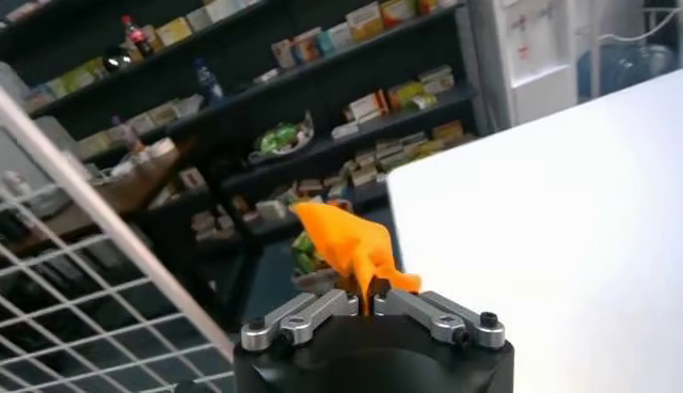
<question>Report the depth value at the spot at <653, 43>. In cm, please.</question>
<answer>approx. 162.4 cm</answer>
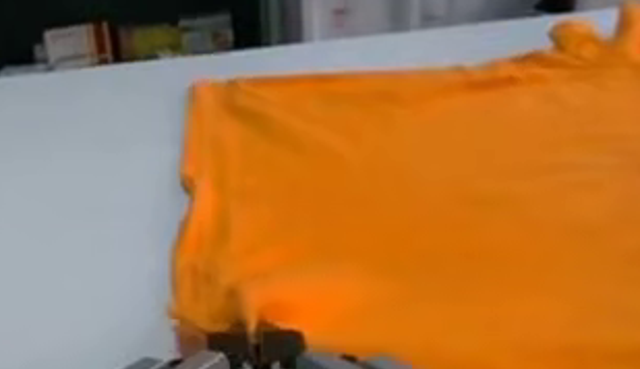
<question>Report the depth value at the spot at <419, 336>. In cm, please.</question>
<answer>approx. 31.1 cm</answer>
